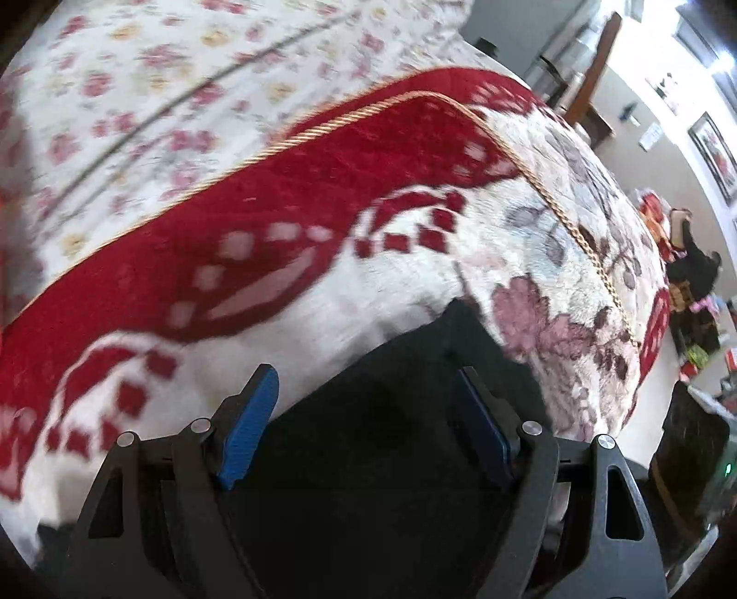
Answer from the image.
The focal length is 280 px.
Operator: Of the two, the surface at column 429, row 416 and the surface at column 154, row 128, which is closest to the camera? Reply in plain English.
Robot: Between the surface at column 429, row 416 and the surface at column 154, row 128, the one closer to the camera is the surface at column 429, row 416.
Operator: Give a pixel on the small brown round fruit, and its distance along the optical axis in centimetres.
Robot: This photo doesn't show any small brown round fruit.
